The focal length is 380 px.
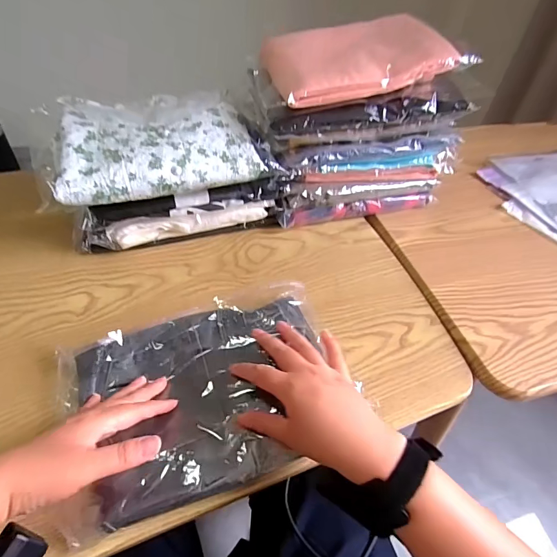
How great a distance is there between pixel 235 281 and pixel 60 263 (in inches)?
9.01

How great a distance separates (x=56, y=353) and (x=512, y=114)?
1846mm

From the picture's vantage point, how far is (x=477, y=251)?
1.878 ft

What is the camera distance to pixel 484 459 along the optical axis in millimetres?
1134

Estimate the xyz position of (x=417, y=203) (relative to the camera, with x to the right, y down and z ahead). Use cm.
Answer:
(22.9, -12.5, 63.8)

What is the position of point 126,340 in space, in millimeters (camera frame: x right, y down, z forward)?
(-158, 65, 401)

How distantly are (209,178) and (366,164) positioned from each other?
0.729 ft

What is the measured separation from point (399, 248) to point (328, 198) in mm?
131

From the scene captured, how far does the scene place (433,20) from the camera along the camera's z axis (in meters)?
1.782

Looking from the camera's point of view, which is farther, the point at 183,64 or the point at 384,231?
the point at 183,64

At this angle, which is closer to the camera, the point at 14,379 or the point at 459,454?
the point at 14,379

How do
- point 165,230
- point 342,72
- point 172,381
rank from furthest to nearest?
point 165,230, point 342,72, point 172,381

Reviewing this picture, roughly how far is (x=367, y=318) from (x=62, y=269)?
1.303ft

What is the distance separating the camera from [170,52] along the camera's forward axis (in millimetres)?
1343

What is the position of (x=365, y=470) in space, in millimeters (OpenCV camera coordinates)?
(65, 143, 287)

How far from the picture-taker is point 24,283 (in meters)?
0.471

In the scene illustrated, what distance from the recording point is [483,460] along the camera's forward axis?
3.711 ft

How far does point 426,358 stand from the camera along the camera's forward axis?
45.8cm

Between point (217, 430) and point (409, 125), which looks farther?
point (409, 125)

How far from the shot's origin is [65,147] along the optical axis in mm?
439

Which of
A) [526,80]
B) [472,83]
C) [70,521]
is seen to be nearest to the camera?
[70,521]

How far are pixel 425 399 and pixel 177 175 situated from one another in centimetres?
37.9

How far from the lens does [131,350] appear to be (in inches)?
15.72
